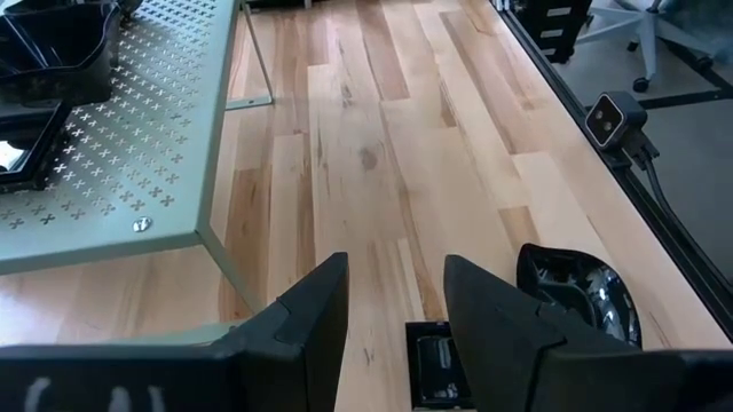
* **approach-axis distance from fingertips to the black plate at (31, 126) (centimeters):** 12.3
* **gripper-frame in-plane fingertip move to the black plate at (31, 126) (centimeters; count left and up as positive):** (21.0, 2.7)
